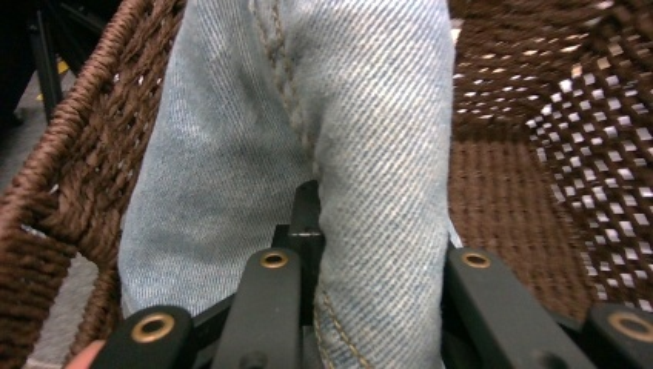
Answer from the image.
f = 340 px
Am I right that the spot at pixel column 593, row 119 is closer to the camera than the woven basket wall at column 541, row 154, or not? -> Yes
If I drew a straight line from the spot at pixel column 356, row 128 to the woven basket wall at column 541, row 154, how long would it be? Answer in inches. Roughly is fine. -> My estimate is 9 inches.
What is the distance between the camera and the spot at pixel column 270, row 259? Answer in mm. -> I'd say 76 millimeters.
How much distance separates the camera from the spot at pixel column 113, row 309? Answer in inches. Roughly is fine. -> Close to 5 inches.
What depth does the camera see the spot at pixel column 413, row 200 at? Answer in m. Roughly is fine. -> Estimated at 0.06 meters.
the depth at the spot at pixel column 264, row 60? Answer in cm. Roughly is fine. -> It's about 8 centimeters away.
